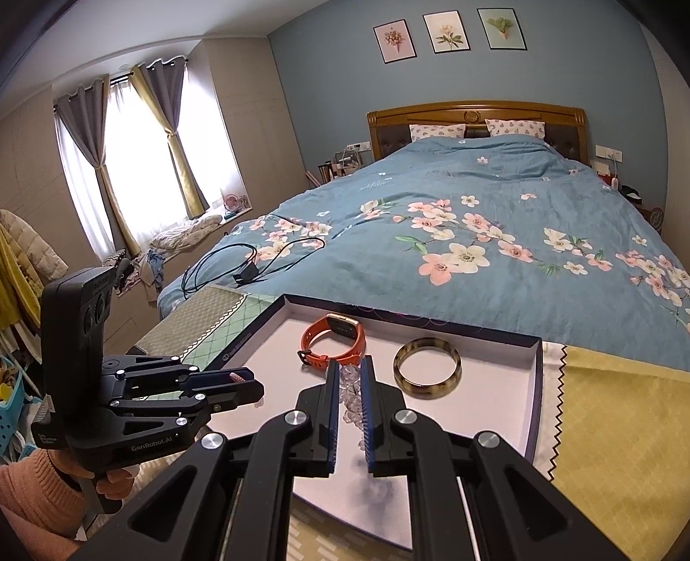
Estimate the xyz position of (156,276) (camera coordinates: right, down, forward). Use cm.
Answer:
(-145.8, -6.0, 171.1)

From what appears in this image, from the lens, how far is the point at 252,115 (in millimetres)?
2174

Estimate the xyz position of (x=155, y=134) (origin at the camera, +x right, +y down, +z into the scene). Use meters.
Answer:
(-1.740, -1.388, 1.754)

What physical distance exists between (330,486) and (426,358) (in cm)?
14.4

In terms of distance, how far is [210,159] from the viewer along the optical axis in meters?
2.25

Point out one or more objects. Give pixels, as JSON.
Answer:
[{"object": "clear bead bracelet", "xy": [351, 394]}]

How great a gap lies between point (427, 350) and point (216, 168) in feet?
9.06

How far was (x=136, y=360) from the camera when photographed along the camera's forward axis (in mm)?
167

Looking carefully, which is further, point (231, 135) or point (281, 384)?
point (231, 135)

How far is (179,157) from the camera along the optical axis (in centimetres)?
196.9

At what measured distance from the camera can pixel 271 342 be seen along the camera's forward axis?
310 millimetres

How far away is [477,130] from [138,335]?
2.97 m

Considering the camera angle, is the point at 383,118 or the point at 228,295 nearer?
the point at 228,295

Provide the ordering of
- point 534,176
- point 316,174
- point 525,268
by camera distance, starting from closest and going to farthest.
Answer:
point 525,268, point 534,176, point 316,174

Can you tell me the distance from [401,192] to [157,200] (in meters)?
2.25

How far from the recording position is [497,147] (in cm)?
136.7

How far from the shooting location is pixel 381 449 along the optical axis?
0.209ft

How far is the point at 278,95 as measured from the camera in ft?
7.69
